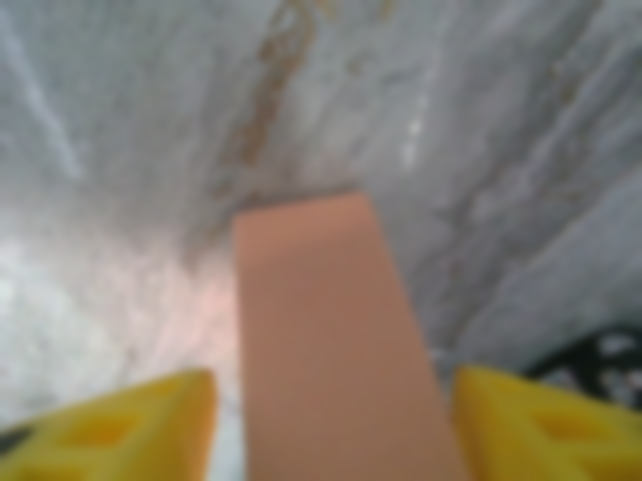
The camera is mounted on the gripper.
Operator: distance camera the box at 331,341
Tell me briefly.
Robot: Around 8.4 cm.
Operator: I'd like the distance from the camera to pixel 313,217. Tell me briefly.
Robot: Around 10.9 cm.
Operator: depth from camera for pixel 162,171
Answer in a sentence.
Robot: The camera is 10.4 cm from pixel 162,171.
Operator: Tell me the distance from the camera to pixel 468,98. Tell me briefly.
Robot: 10.5 cm, roughly.
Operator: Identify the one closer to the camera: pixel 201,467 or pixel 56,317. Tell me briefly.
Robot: pixel 201,467
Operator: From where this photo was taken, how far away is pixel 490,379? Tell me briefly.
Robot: About 8.0 cm.
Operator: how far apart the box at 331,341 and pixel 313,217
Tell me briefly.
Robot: Close to 3.8 cm.
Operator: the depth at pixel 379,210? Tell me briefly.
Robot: Around 13.2 cm.
